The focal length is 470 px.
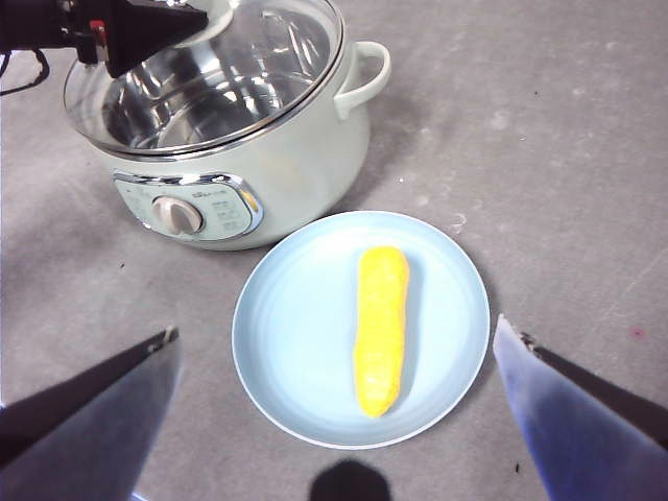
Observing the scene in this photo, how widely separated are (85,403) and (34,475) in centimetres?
1.4

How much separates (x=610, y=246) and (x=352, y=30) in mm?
427

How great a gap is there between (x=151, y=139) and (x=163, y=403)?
399mm

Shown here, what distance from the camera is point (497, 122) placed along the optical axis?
480 millimetres

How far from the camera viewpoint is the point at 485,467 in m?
0.308

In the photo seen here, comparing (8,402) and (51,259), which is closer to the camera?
(8,402)

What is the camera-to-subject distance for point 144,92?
45.8 centimetres

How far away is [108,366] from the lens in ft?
0.332

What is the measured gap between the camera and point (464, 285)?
1.219 feet

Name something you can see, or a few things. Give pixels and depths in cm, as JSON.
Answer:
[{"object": "plate", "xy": [273, 346], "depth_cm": 37.8}, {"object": "corn", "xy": [381, 327], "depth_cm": 33.9}]

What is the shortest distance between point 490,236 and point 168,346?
0.338 metres

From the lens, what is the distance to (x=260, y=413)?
0.356m

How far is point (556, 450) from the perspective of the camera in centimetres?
10.4

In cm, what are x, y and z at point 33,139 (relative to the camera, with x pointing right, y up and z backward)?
(-40.5, 14.4, -61.9)

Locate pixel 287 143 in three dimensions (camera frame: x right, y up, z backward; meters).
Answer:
(-0.041, 0.079, -0.351)

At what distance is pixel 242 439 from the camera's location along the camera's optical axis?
0.348m

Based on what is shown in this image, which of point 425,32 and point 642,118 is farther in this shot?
point 425,32

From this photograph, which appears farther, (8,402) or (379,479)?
(8,402)
